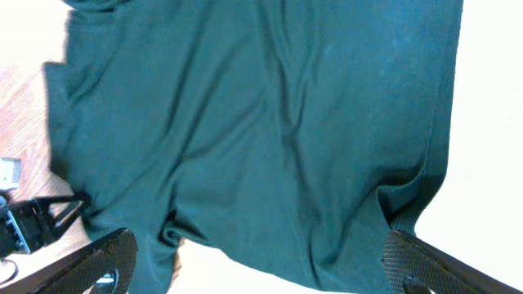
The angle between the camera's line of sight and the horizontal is 66°.
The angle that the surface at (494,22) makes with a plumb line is 90°.
